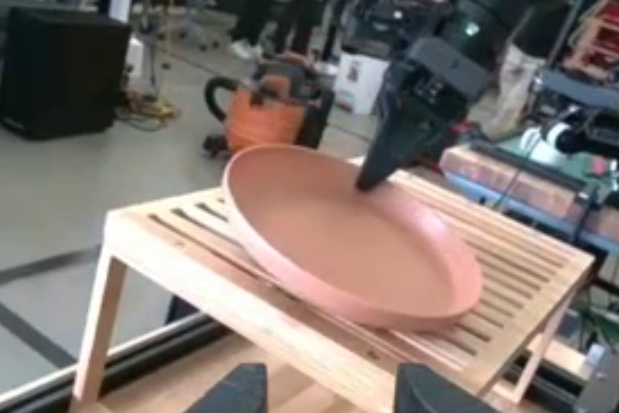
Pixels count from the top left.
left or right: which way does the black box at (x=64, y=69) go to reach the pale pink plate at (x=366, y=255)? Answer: right
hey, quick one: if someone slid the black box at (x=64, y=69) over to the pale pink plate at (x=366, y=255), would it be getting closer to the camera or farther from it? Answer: closer
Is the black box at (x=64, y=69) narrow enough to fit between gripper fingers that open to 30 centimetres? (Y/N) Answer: N
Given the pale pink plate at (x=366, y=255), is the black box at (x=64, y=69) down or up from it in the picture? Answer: up
